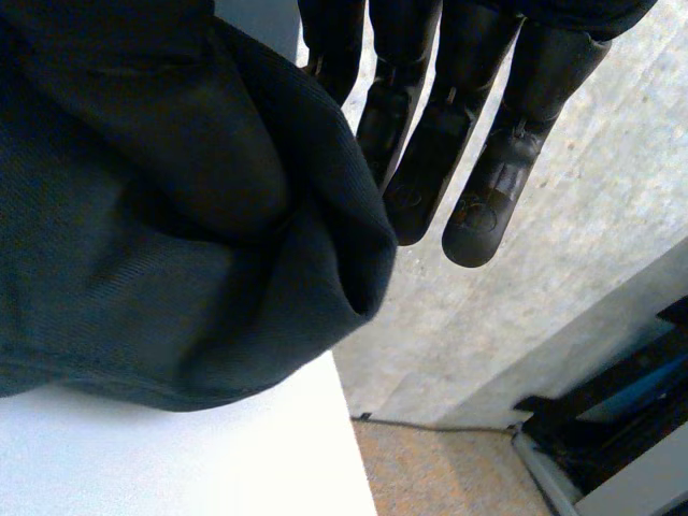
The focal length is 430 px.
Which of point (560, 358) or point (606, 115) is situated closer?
point (606, 115)

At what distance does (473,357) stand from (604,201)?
44.1cm

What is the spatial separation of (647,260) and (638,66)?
0.469 m

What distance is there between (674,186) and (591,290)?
0.264 m

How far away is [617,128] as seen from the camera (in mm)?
685

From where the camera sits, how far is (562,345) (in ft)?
3.447

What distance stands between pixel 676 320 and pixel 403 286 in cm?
79.5

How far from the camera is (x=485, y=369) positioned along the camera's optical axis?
3.404ft

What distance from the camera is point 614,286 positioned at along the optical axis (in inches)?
37.20

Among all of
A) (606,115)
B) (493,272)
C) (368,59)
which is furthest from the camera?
(493,272)

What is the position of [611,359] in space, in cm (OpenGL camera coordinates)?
(73.9, -28.7, -114.4)

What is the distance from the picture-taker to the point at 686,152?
74.9cm

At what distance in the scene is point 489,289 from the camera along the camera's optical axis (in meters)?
0.858

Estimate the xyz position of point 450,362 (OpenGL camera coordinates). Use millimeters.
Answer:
(259, -253, -988)

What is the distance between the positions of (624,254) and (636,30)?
46.6cm

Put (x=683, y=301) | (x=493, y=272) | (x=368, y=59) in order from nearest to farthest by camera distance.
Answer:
(x=368, y=59) → (x=493, y=272) → (x=683, y=301)

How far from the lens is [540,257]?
0.833 metres

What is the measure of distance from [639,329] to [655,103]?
2.146ft

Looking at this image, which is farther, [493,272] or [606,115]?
[493,272]

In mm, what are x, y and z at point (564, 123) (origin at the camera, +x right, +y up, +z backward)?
(352, 206, -658)

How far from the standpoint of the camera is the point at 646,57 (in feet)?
2.034

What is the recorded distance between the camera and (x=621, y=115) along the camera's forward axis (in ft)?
2.203

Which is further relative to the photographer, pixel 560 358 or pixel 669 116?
pixel 560 358
